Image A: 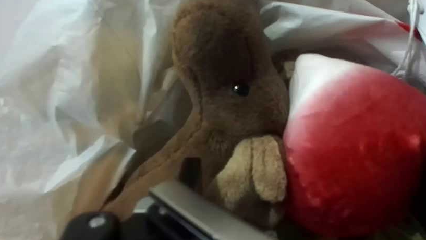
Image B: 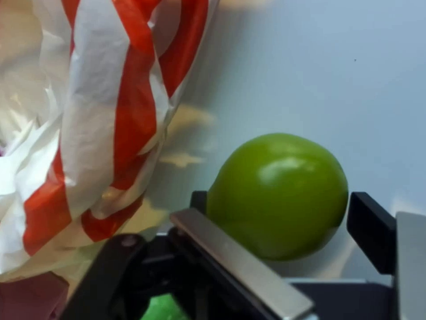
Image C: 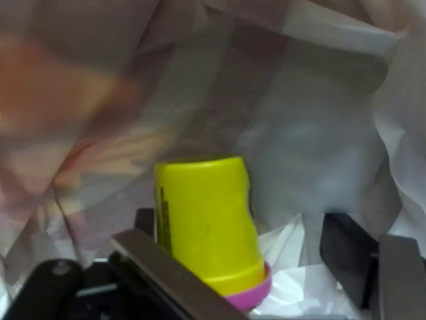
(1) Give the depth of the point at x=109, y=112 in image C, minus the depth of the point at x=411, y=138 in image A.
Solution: 4.7 cm
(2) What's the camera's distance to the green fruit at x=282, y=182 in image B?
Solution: ~15.2 cm
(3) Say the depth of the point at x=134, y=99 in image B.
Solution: ~14.3 cm
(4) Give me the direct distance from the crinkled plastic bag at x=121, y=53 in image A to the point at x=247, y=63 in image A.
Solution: ~5.9 cm
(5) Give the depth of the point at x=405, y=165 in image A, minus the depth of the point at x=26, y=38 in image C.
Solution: -2.7 cm
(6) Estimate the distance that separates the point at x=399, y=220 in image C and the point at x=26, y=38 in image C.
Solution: ~16.2 cm
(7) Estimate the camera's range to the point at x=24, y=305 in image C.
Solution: ~8.6 cm
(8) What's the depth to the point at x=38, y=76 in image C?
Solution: ~16.7 cm
